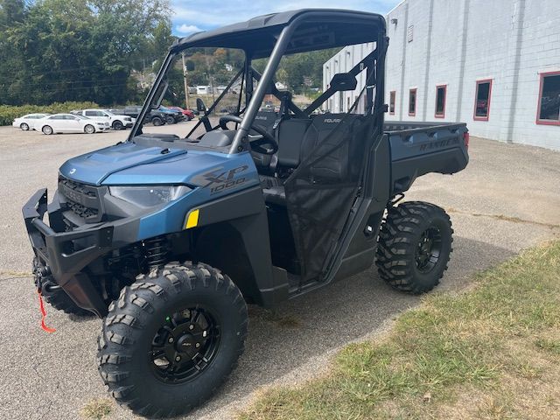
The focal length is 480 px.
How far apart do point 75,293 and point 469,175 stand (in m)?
9.56

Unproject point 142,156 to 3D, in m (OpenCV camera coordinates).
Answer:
(-0.88, -0.34, 3.07)

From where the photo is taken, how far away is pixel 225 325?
9.25 feet

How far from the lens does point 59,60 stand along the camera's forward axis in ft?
173

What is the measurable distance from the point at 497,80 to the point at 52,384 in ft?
57.6

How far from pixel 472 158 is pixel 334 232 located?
35.0 feet

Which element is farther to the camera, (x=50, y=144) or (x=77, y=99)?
(x=77, y=99)

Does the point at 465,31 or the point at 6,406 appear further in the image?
the point at 465,31

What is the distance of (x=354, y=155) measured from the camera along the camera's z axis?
12.1ft

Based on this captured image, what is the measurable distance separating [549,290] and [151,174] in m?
3.51

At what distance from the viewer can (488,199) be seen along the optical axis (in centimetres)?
820

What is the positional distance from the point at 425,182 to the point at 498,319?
21.8ft

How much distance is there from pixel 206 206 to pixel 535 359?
237 centimetres

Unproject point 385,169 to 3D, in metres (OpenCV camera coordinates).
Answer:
(0.85, -0.33, 3.84)

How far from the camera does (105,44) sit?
55406mm

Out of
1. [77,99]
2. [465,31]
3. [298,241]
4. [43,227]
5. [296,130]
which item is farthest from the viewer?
[77,99]

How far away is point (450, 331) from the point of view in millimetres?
3525

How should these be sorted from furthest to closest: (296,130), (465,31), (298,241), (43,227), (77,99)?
(77,99)
(465,31)
(296,130)
(298,241)
(43,227)

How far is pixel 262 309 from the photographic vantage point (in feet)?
13.1

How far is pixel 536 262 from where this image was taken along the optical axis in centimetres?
494

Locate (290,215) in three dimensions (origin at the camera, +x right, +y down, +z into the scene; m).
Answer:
(0.07, 0.04, 3.24)

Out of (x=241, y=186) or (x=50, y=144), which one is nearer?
(x=241, y=186)

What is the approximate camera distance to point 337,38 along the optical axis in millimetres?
4016
